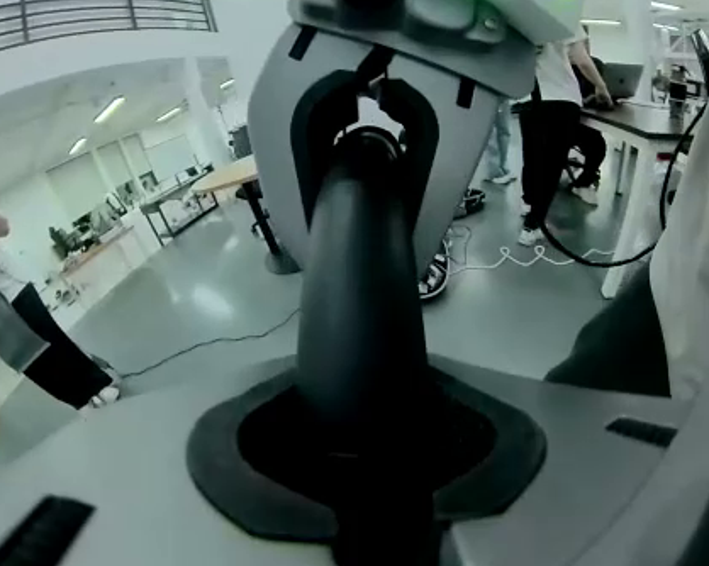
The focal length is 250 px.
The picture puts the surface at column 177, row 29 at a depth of 2.2 metres.
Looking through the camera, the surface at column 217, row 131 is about 3.3 metres away.
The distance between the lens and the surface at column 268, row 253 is 2.1 metres.
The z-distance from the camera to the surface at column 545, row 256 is 1.3 metres.
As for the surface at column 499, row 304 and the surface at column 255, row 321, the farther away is the surface at column 255, row 321.
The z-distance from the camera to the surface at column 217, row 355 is 1.4 metres.
